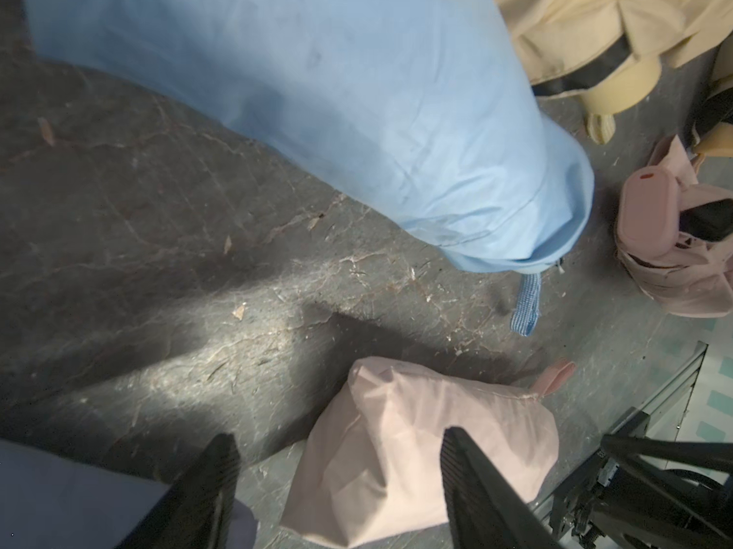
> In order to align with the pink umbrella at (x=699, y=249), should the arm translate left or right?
Right
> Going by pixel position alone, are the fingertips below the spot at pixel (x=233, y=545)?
No
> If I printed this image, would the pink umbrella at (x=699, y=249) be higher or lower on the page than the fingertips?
Higher
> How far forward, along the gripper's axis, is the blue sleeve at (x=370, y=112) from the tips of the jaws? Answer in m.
0.022 m
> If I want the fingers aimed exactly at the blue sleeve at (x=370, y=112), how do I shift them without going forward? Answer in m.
Right by 0.008 m, up by 0.084 m
